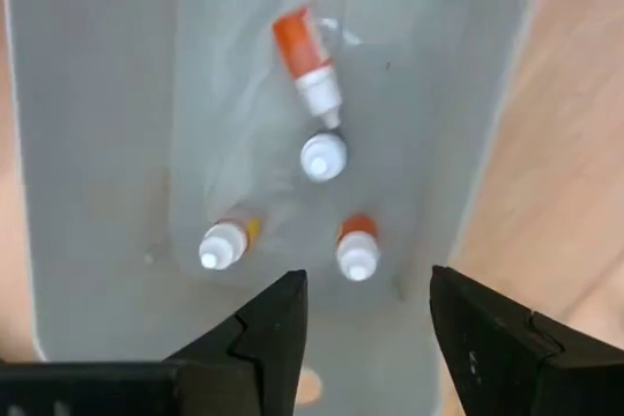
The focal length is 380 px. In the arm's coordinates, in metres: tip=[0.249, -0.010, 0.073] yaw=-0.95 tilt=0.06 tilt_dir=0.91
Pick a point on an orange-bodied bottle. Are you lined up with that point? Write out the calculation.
Orange-bodied bottle: at (357, 250)
Spot straight below the gripper: (355, 205)
Gap right in the picture ≈ 0.000 m
Gap up in the picture ≈ -0.009 m
Picture right, in the arm's axes = (cos(yaw), sin(yaw)) = (cos(-0.95), sin(-0.95)) = (0.582, -0.813)
Picture up, in the arm's axes = (-sin(yaw), cos(yaw)) = (0.813, 0.582)
Move = gap right * picture right + gap up * picture up = 0.000 * (0.582, -0.813) + (-0.009) * (0.813, 0.582) = (-0.007, -0.005) m
Goal = tip + move = (0.249, -0.010) + (-0.007, -0.005) = (0.242, -0.015) m
Length of the move = sqrt((-0.007)^2 + (-0.005)^2) = 0.009 m
Lined up (within 0.02 m)? 0.009 < 0.02, so yes
